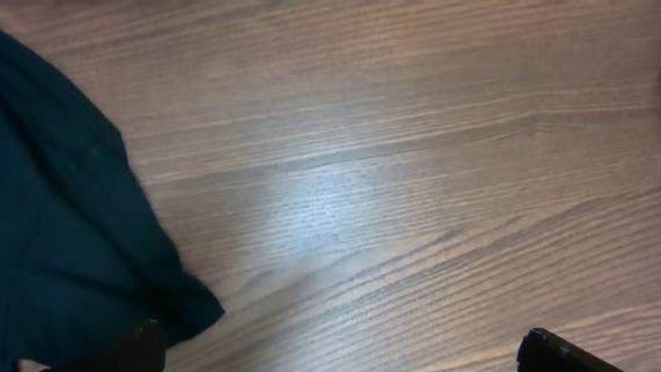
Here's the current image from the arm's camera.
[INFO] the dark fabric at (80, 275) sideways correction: Left 20cm.
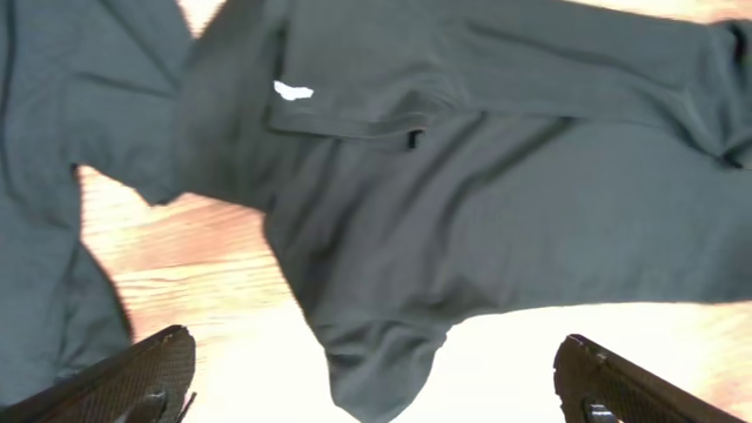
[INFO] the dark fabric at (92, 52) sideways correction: Left 21cm.
